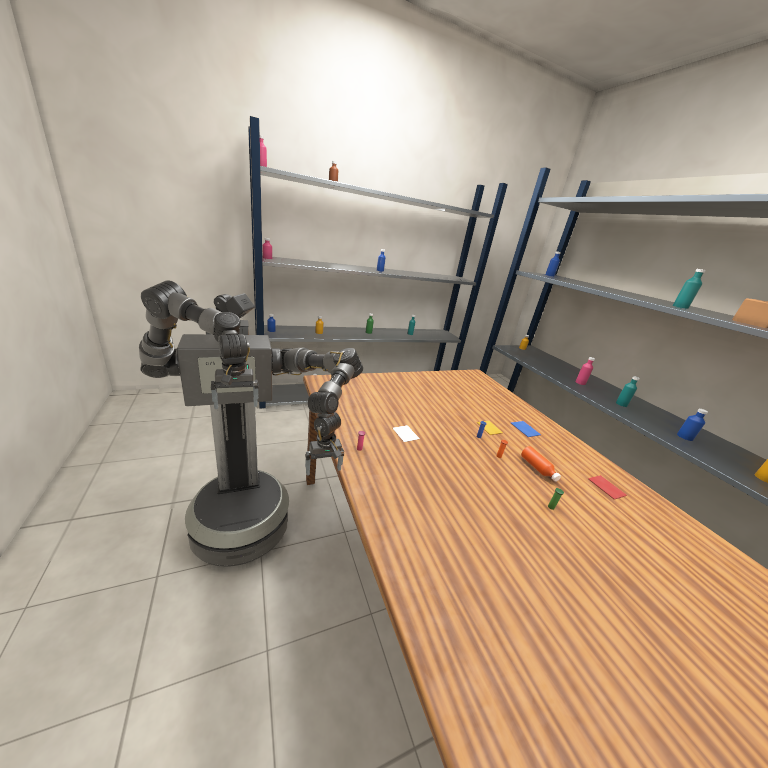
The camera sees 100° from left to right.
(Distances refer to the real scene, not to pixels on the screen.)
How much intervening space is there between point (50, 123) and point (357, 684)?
3.83 metres

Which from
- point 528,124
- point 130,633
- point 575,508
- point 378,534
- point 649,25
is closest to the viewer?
point 378,534

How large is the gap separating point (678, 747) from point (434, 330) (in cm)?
352.0

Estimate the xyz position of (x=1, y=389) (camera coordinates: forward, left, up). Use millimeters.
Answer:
(1678, 2020, -29)

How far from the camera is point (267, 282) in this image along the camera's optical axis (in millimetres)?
3120

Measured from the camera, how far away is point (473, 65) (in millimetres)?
2921

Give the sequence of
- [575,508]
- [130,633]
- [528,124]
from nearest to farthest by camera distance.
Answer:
[575,508] → [130,633] → [528,124]

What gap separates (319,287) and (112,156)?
178.0cm

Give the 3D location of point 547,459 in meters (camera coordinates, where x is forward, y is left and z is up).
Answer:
(1.583, -0.814, -0.376)

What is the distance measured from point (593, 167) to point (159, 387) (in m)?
5.19

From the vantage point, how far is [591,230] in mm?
2931

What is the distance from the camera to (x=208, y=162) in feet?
8.37

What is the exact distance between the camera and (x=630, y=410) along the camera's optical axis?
7.656 feet

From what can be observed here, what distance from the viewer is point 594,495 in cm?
139.2

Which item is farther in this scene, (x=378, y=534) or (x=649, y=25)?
(x=649, y=25)

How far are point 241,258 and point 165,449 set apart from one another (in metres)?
1.78

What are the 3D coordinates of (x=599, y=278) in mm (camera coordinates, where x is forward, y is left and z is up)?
(2885, -1956, 957)

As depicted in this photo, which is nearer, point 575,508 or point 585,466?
point 575,508

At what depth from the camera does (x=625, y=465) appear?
2757 millimetres

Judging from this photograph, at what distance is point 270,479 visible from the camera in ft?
6.57

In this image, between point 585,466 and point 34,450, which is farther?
point 34,450

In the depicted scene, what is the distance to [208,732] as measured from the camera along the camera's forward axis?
1.19 metres

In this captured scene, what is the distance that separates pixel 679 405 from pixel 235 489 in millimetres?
3179
